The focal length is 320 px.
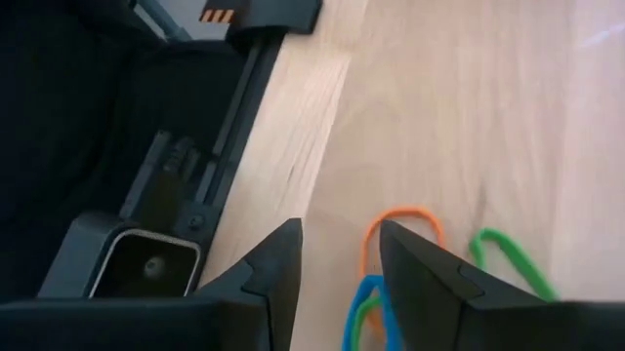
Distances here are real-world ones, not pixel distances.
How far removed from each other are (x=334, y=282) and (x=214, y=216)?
6.6 cm

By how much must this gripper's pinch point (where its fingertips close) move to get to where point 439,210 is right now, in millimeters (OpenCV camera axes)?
(39, -5, 16)

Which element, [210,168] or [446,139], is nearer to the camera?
[446,139]

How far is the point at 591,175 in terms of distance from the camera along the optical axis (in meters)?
0.11

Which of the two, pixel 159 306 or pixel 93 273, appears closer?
pixel 159 306

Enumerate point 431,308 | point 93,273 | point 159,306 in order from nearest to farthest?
point 159,306
point 431,308
point 93,273

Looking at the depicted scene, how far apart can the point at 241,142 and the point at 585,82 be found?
151mm

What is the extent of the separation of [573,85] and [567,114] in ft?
0.04

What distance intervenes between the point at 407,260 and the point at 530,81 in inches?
3.97

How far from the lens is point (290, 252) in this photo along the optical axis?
0.08 metres

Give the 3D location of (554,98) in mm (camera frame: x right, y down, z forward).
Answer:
(95, -31, 124)

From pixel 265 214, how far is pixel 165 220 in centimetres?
4.3

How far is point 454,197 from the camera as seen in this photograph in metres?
0.12

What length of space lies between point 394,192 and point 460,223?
0.092 ft

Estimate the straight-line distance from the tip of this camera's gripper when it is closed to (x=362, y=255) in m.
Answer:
0.03

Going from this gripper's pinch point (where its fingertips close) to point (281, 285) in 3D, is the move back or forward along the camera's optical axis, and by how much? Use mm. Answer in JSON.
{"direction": "back", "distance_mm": 42}

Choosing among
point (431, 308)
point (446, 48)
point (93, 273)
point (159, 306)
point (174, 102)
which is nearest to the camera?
point (159, 306)

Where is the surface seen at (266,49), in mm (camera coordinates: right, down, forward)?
(-27, -73, 181)

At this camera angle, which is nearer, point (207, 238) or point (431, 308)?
point (431, 308)

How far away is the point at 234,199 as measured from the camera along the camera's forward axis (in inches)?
6.15

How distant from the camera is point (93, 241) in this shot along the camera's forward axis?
4.23 inches

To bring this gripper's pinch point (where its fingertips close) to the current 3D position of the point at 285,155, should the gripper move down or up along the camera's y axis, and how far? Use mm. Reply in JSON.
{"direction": "up", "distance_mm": 29}

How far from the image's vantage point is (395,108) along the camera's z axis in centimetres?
14.5

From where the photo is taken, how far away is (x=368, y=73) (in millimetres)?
155

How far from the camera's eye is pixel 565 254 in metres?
0.11

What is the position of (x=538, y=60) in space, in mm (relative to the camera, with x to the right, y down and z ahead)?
(94, -49, 131)

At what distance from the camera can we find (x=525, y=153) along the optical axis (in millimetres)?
121
